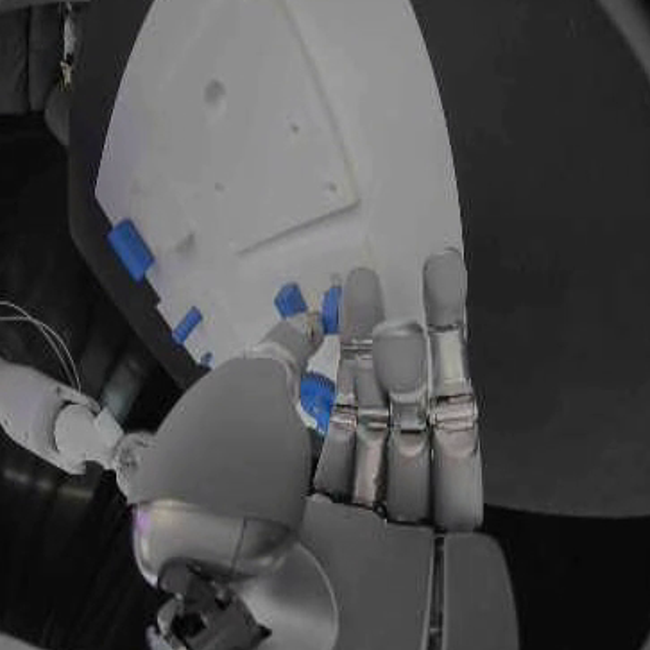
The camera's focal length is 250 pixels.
Tell me which of the spot at (486, 328) and the spot at (504, 477) is more distant from the lens. -> spot at (504, 477)
Camera distance of the spot at (376, 183)? Answer in centimetres. -> 11.6
Compare the depth of the spot at (478, 369) and the spot at (425, 235). Which is farther? -> spot at (478, 369)
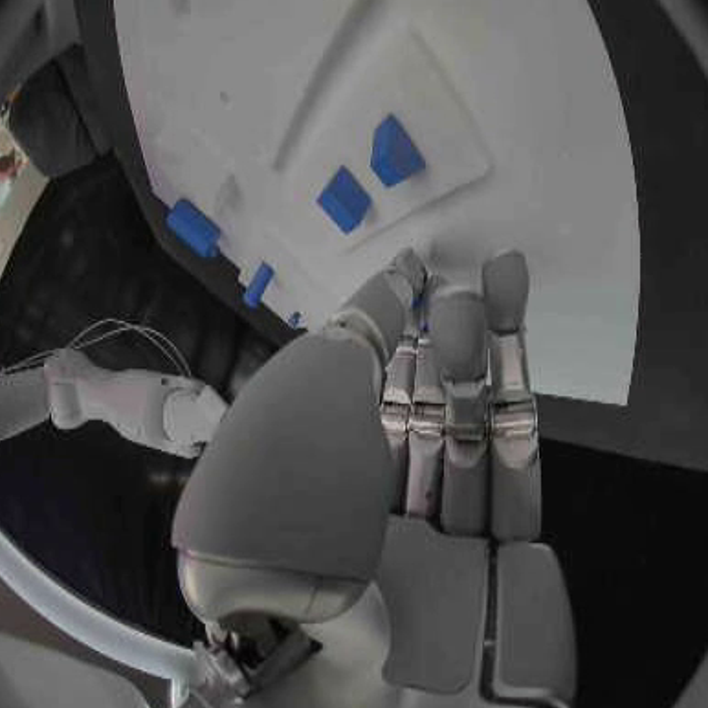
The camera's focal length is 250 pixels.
Tell me which of the spot at (217, 142) and the spot at (573, 435) is more distant from the lens. -> spot at (573, 435)
Camera distance of the spot at (369, 197)? Answer in centimetres. -> 11.3
Compare the depth of the spot at (536, 202) and the spot at (575, 309). Which is farther? -> spot at (575, 309)
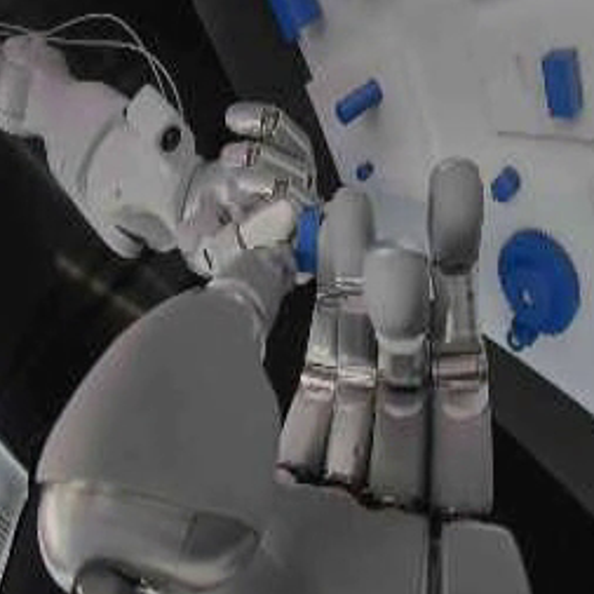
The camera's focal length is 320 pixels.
Tell me which of the spot at (383, 41) and the spot at (367, 127) is more distant from the lens. -> spot at (367, 127)
Camera distance of the spot at (414, 73)? Answer in centimetres. -> 19.5
Compare the depth of the spot at (226, 34) and the spot at (383, 118). Which is farther? -> spot at (226, 34)
